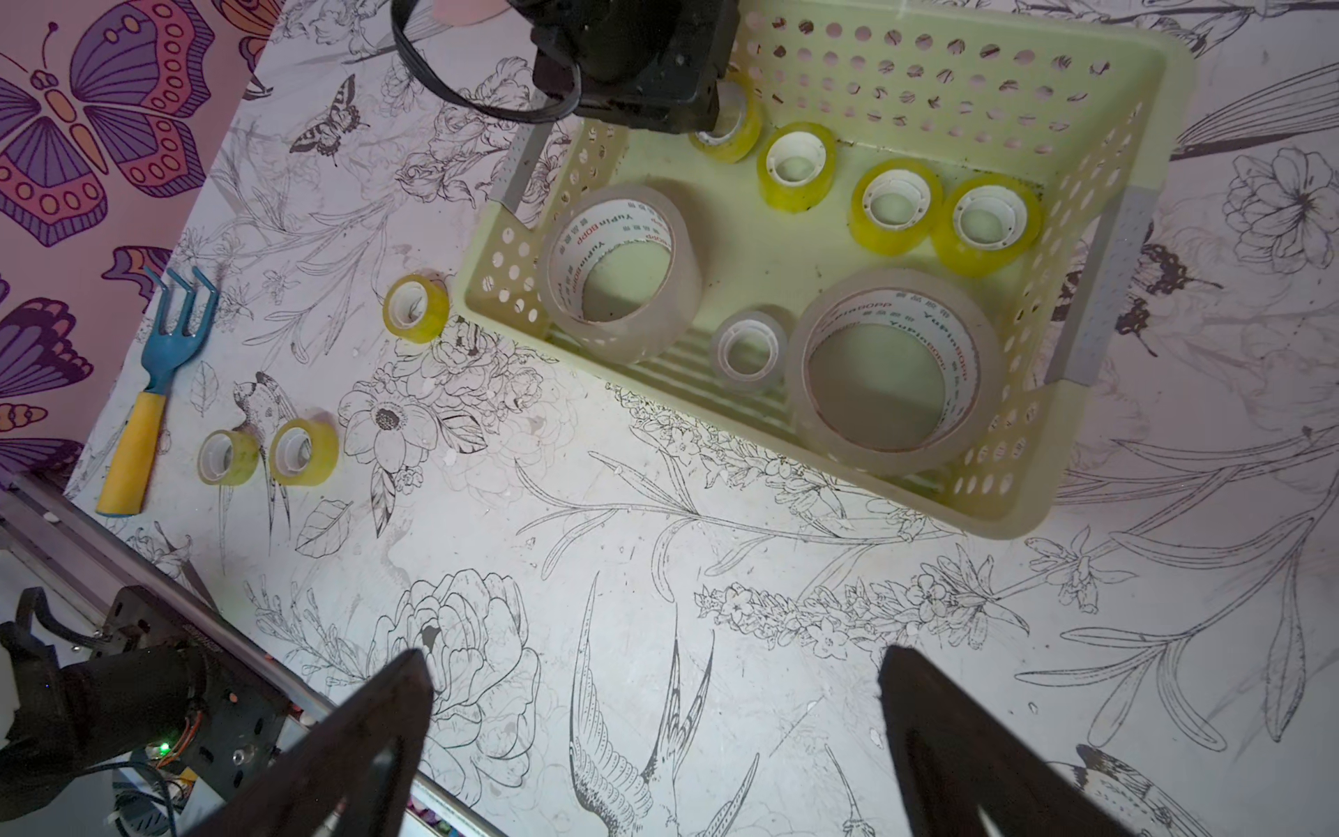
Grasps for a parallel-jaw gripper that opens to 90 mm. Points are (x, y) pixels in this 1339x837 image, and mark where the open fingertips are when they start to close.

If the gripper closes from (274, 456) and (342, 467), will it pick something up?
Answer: Yes

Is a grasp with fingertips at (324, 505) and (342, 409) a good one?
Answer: No

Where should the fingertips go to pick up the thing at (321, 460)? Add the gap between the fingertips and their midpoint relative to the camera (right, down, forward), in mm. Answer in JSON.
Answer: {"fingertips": [[299, 502], [318, 408]], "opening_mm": 69, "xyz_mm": [-275, 31, 372]}

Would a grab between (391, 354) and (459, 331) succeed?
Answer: No

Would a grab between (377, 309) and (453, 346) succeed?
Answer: Yes

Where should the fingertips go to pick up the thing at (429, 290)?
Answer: [[400, 353], [441, 271]]

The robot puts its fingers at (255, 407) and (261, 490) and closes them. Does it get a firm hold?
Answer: No

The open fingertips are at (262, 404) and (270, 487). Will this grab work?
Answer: No

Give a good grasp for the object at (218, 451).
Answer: [[226, 498], [243, 418]]

